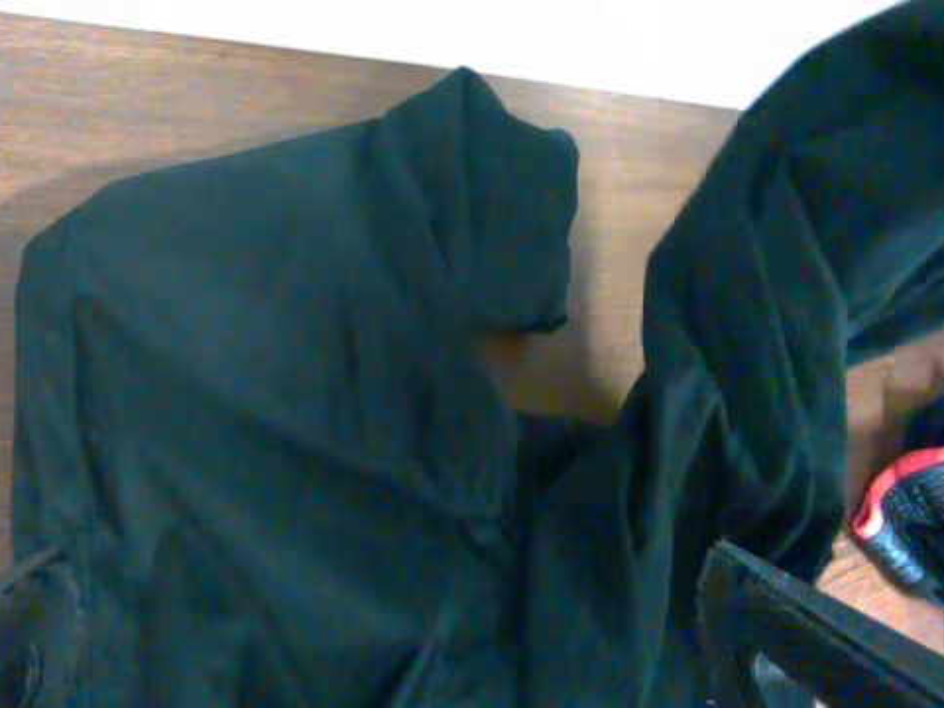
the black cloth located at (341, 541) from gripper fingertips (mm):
187
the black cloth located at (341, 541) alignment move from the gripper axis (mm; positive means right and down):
-22, 121
